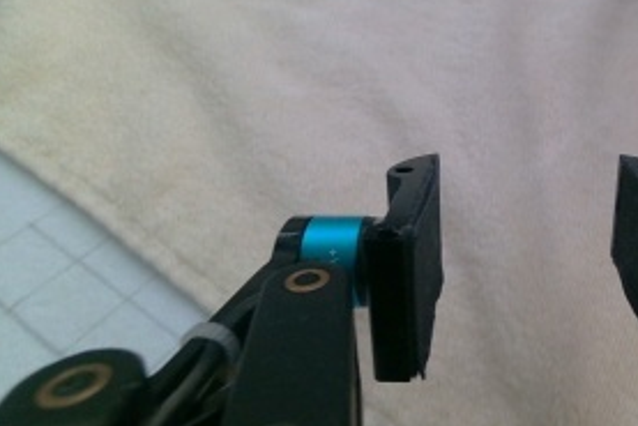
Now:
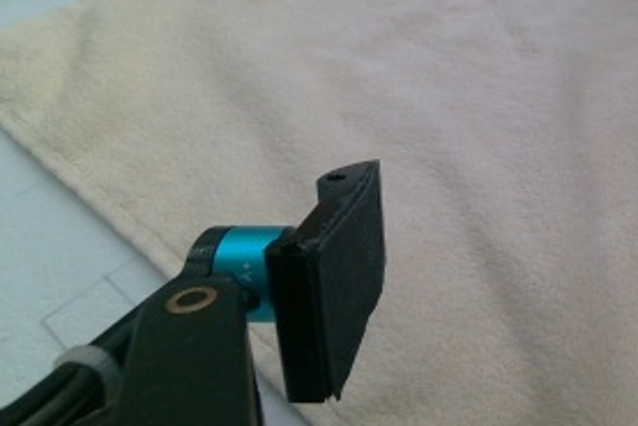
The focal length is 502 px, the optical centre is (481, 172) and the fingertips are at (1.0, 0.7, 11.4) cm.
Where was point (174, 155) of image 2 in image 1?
[101, 104]
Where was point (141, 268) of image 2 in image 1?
[69, 214]
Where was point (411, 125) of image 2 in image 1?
[348, 67]
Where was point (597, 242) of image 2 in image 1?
[534, 166]
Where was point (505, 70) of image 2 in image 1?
[444, 14]
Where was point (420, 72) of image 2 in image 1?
[358, 18]
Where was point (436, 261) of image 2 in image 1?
[373, 192]
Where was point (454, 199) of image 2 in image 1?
[392, 133]
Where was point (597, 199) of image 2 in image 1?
[535, 128]
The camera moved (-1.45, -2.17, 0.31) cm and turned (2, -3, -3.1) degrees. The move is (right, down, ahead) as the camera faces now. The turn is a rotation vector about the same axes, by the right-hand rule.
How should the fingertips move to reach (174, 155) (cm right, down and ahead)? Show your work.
Match in image 1: (101, 104)
Lens distortion: small
Without the rotation = (101, 104) rotated by (-2, 3, 3.1) degrees = (146, 105)
Parallax in y = 105 − 155 = -50 px
Pixels from centre = 105 − 172 = -67 px
Depth = (focal length × move down − pixels from centre × move ahead) ÷ parallax = (502 × (-2.17) − (-67) × 0.31) ÷ (-50) = (-1089.34 − (-20.77)) ÷ (-50) = -1068.57 ÷ (-50) = 21.4 cm
Right of the camera = (x − centre x) × depth ÷ focal length = (174 − 481) × 21.4 ÷ 502 = -13.1 cm
Down from the camera = (y − centre y) × depth ÷ focal length = (155 − 172) × 21.4 ÷ 502 = -0.7 cm
Offset = (right, down, depth) − fingertips = (-13.1, -0.7, 21.4) − (1.0, 0.7, 11.4) = (-14.1, -1.4, 10.0) cm
If I closed now, would that point be between the fingertips? no
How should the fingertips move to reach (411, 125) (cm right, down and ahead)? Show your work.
Match in image 1: (348, 67)
Lens distortion: small
Without the rotation = (348, 67) rotated by (-2, 3, 3.1) degrees = (382, 80)
Parallax in y = 80 − 125 = -45 px
Pixels from centre = 80 − 172 = -92 px
Depth = (focal length × move down − pixels from centre × move ahead) ÷ parallax = (502 × (-2.17) − (-92) × 0.31) ÷ (-45) = (-1089.34 − (-28.52)) ÷ (-45) = -1060.82 ÷ (-45) = 23.6 cm
Right of the camera = (x − centre x) × depth ÷ focal length = (411 − 481) × 23.6 ÷ 502 = -3.3 cm
Down from the camera = (y − centre y) × depth ÷ focal length = (125 − 172) × 23.6 ÷ 502 = -2.2 cm
Offset = (right, down, depth) − fingertips = (-3.3, -2.2, 23.6) − (1.0, 0.7, 11.4) = (-4.3, -2.9, 12.2) cm
If I closed now, would that point be between the fingertips? no
